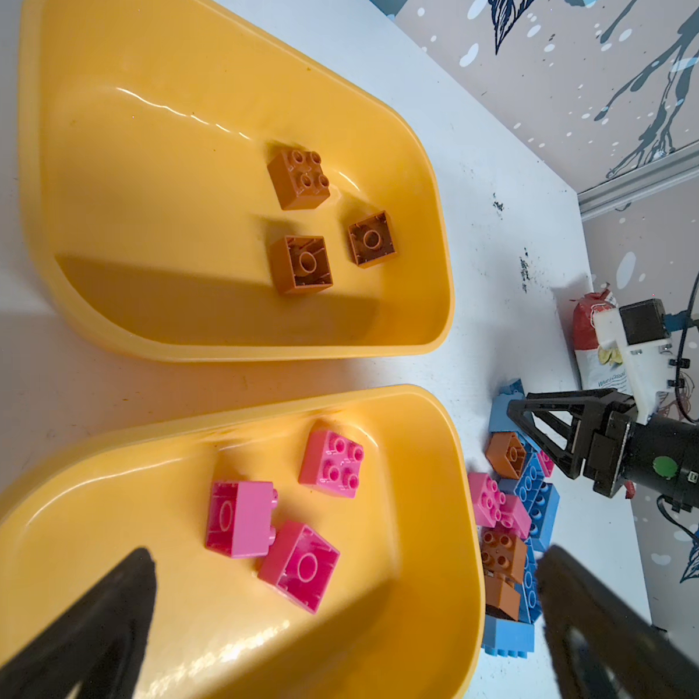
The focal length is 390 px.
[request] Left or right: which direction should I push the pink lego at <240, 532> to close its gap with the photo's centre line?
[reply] Right
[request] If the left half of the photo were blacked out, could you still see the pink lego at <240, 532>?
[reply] No
